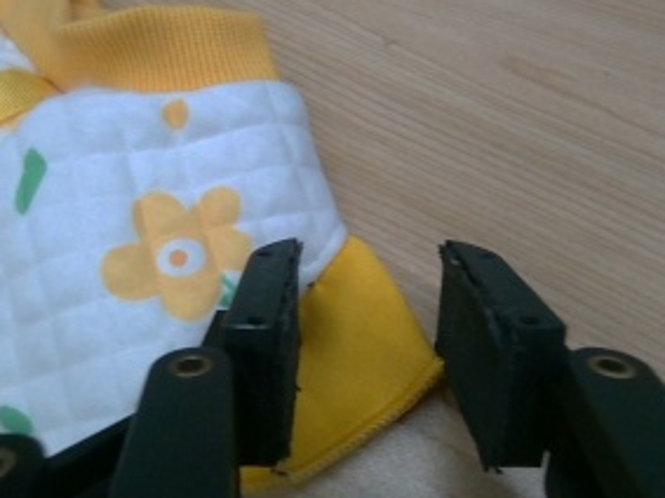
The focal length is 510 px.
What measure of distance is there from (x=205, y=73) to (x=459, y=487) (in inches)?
3.77

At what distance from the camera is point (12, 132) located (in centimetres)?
9.8

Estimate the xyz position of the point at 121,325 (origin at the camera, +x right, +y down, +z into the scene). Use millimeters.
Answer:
(-35, 13, 84)

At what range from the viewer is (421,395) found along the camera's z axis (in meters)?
0.090

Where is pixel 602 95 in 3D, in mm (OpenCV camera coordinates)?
(77, -44, 146)

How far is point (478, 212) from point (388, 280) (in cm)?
4.2

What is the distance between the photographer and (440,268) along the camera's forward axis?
0.120 metres

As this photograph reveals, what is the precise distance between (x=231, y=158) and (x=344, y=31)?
0.293 ft

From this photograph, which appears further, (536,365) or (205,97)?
(205,97)

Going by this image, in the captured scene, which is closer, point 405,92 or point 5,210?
point 5,210

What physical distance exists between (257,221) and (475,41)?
0.106 metres

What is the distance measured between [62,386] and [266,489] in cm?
4.1

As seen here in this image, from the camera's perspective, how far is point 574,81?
0.490 ft

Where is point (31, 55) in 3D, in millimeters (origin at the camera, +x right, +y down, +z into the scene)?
(-77, -49, 128)

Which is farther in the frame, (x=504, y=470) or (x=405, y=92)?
(x=405, y=92)

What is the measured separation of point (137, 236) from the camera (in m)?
0.090

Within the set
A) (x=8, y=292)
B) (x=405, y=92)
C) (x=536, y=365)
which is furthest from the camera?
(x=405, y=92)

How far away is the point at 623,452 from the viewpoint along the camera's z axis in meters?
0.053

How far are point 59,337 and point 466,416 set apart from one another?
68mm

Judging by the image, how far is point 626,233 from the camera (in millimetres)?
122

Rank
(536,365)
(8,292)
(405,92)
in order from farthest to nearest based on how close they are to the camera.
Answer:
(405,92) > (8,292) > (536,365)

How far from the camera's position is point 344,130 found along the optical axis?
0.144 m

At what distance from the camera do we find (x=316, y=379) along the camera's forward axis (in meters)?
0.088
